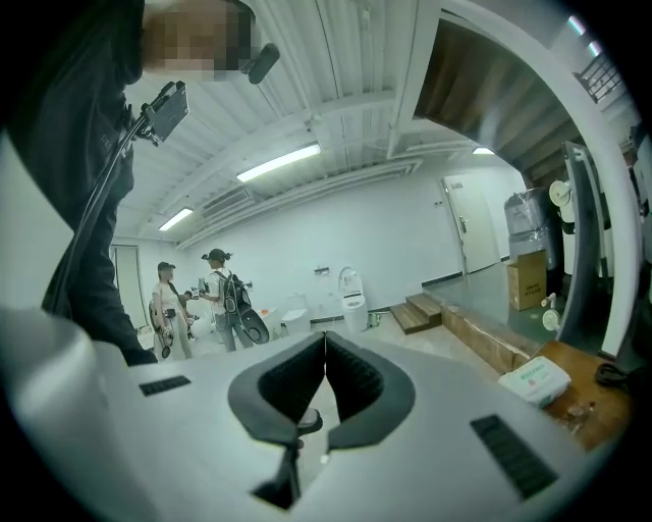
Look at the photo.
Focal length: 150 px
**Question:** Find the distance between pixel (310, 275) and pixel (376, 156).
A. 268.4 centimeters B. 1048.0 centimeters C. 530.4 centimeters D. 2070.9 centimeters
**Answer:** A

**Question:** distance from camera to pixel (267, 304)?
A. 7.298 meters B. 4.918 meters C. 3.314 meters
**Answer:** C

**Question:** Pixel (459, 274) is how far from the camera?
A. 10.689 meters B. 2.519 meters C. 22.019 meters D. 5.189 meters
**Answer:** B

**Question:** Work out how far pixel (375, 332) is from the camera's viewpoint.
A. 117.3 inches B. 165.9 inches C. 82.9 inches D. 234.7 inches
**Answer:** C

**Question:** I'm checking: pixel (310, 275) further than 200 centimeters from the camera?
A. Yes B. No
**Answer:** A

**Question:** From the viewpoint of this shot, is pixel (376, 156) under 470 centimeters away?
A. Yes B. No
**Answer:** A

